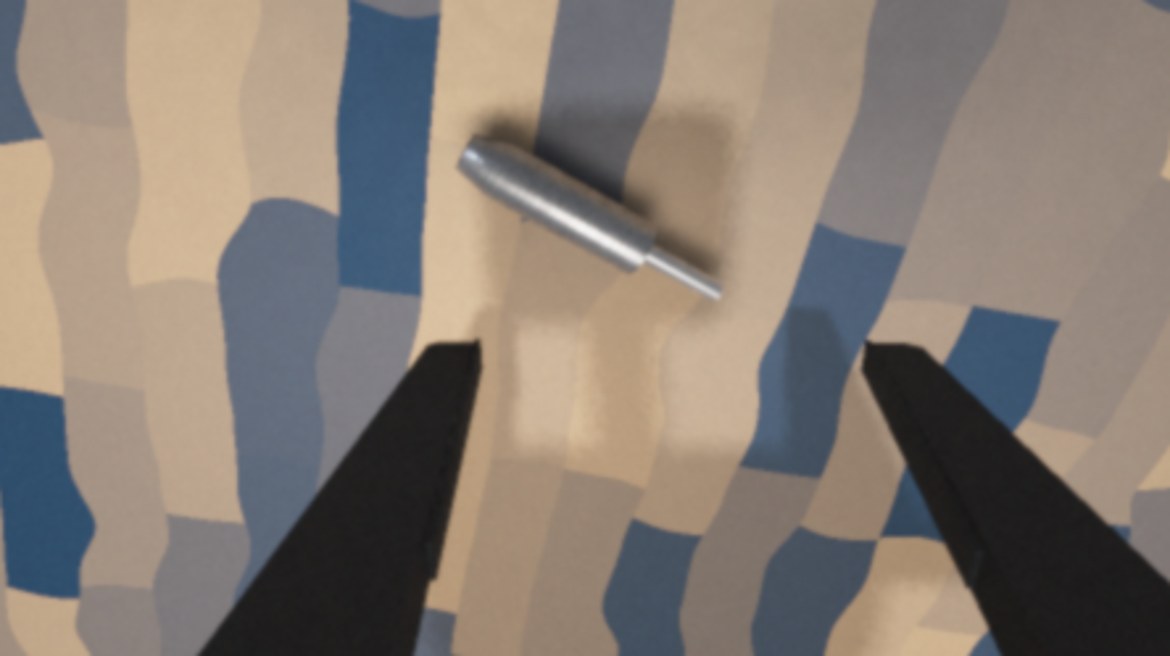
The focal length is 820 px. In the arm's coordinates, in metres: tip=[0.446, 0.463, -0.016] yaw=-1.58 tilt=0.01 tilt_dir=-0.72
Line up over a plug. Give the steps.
Plug: at (573, 212)
Where the gripper would land: (652, 237)
Error right in the image ≈ -0.015 m
Error up in the image ≈ 0.006 m
Image right, in the arm's axes = (cos(yaw), sin(yaw)) = (cos(-1.58), sin(-1.58)) = (-0.009, -1.000)
Image up, in the arm's axes = (-sin(yaw), cos(yaw)) = (1.000, -0.009)
Move = error right × image right + error up × image up = -0.015 × (-0.009, -1.000) + 0.006 × (1.000, -0.009) = (0.006, 0.015) m
New position = tip + move = (0.446, 0.463) + (0.006, 0.015) = (0.452, 0.478) m
Length of the move = √(0.006² + 0.015²) = 0.016 m
Lined up to begin with (within 0.02 m)? 0.016 < 0.02, so yes
